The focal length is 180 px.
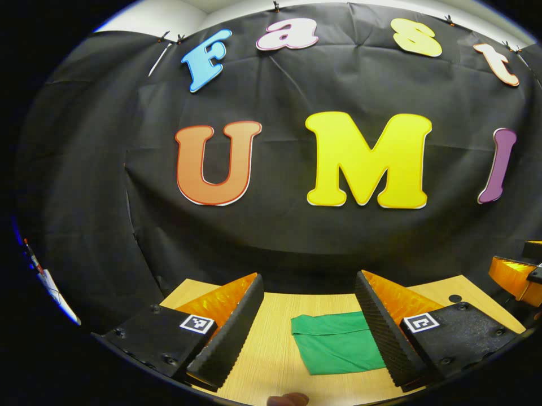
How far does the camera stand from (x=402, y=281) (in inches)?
14.07

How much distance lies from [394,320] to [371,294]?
34 mm

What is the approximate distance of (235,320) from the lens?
8.6 centimetres

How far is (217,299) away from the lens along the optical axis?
105 millimetres

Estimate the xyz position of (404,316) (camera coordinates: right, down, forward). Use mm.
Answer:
(73, 76, 63)

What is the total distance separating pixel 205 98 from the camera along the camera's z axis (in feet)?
1.272

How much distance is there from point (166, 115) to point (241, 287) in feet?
1.773

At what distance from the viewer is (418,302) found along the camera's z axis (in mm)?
68

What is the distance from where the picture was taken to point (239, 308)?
9.7 centimetres

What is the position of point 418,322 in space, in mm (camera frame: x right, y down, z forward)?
(69, 70, 47)

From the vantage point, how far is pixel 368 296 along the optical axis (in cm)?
9.9

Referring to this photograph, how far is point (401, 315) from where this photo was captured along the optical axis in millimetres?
65

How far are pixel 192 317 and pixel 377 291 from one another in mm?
125

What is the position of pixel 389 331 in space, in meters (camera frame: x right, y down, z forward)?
(0.056, 0.077, 0.055)

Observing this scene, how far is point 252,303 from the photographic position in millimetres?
117
